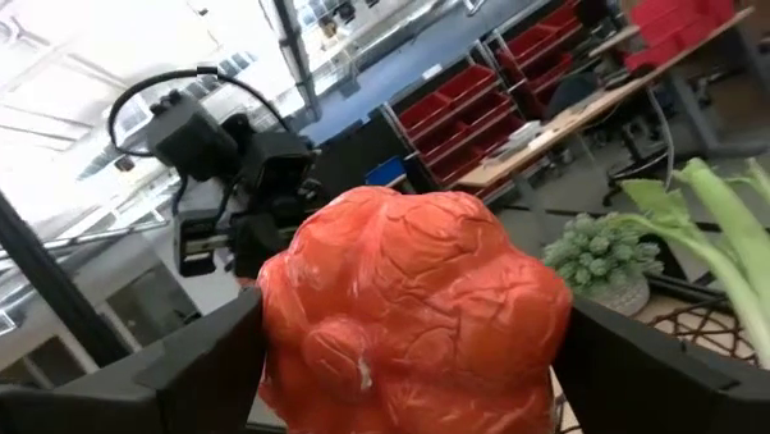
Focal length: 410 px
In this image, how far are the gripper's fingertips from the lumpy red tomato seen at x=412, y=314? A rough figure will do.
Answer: 0.03 metres.
